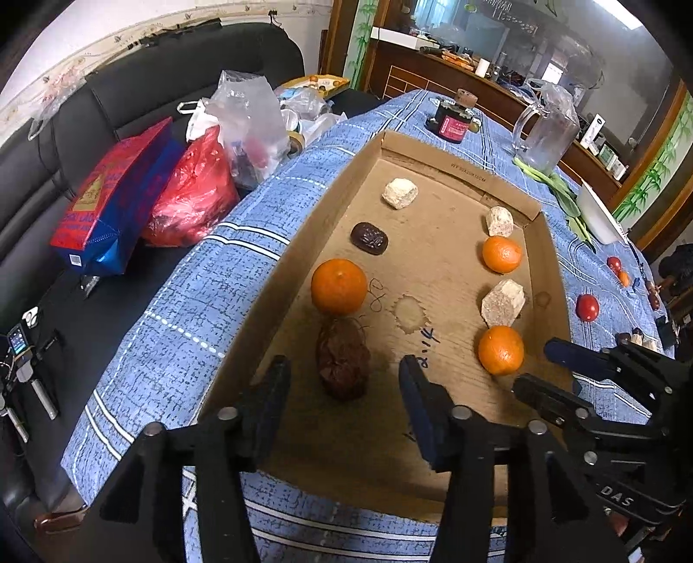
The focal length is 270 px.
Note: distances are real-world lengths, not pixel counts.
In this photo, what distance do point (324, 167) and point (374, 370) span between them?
185 millimetres

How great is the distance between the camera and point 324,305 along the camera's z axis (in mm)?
150

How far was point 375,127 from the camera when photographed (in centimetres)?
29.9

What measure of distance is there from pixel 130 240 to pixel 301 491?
52.1 centimetres

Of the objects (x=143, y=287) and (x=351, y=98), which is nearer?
(x=143, y=287)

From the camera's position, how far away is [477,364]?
0.527 ft

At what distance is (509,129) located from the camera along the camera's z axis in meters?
0.71

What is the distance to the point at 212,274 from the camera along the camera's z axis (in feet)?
0.51

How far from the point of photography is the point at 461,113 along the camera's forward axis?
0.31 m

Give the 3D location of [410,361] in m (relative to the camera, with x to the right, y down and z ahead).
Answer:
(0.028, 0.030, 0.110)

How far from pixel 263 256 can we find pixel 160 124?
524mm

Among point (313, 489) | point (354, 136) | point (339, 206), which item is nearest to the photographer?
point (313, 489)

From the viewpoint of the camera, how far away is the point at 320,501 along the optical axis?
0.11 m

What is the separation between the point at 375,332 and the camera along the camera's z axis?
0.528 feet

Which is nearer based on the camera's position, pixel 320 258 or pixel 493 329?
pixel 493 329

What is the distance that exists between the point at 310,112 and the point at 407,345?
0.89 metres

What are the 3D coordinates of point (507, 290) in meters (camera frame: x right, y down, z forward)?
(0.114, 0.000, 0.162)

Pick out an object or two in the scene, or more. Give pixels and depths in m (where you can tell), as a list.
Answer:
- worktop [182,312]: 0.137 m
- black leather sofa [108,108]
- small date [369,237]: 0.182 m
- large date [343,363]: 0.126 m
- shallow cardboard tray [548,277]: 0.197 m
